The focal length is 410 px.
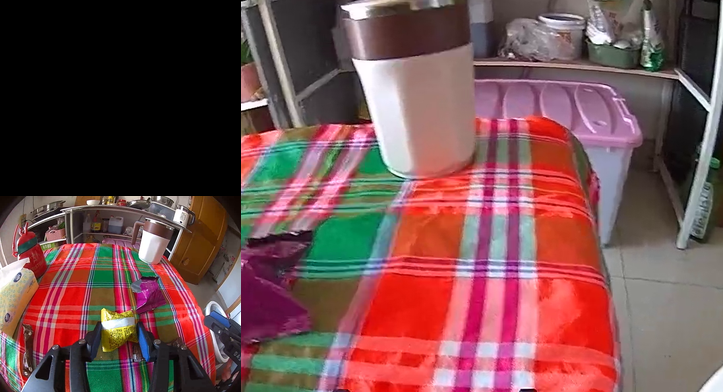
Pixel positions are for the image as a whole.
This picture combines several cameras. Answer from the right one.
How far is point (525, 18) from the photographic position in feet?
3.740

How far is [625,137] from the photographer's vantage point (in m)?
0.797

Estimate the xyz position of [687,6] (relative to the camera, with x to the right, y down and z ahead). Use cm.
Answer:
(58.8, -57.5, 97.0)

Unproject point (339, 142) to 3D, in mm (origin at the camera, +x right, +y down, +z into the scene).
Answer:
(-130, -54, 361)

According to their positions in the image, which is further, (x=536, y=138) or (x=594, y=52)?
(x=594, y=52)

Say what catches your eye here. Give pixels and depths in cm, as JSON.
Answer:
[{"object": "purple wrapper", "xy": [258, 295], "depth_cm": 16.9}]

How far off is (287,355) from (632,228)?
1.022 m

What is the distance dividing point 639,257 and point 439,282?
868 mm

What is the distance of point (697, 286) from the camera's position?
879 millimetres

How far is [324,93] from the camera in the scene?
1.092m

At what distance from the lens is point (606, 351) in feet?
0.567

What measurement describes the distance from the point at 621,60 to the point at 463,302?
99.8cm

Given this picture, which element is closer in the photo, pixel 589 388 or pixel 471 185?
pixel 589 388

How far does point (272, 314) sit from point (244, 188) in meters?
0.191

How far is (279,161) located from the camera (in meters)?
0.345

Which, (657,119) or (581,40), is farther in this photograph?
(657,119)

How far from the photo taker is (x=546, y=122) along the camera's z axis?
0.390 m

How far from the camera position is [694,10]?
0.956m
